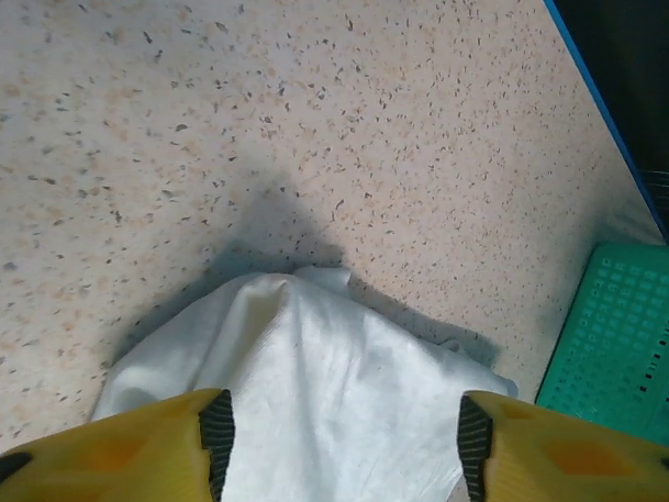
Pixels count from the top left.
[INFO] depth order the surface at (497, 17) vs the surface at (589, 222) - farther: the surface at (589, 222)
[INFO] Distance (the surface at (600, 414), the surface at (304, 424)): 0.335m
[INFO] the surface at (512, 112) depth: 0.285m
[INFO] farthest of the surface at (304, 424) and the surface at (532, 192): the surface at (532, 192)
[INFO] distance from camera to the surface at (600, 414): 0.389m
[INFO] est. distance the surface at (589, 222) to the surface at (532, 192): 0.126m
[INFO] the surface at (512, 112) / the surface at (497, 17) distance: 0.062m
